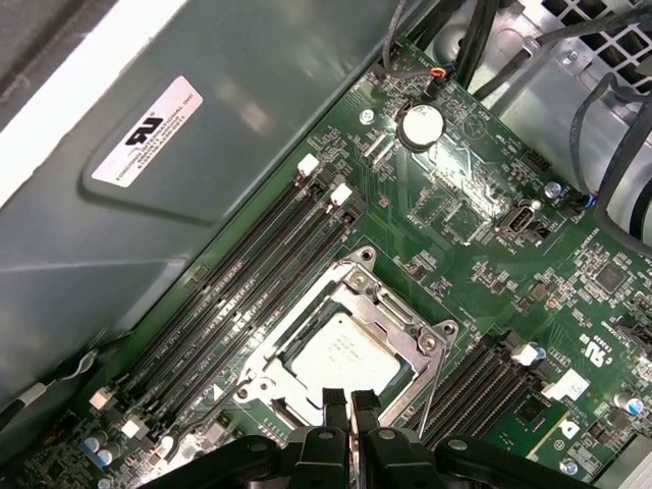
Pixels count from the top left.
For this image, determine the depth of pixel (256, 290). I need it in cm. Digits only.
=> 20.2
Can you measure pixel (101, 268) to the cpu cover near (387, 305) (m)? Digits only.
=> 0.125
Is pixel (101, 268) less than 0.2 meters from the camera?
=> yes
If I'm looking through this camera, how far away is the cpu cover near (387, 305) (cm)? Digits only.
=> 19.7
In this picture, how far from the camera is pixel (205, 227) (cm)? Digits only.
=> 18.5
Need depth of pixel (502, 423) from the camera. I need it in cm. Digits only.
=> 19.5
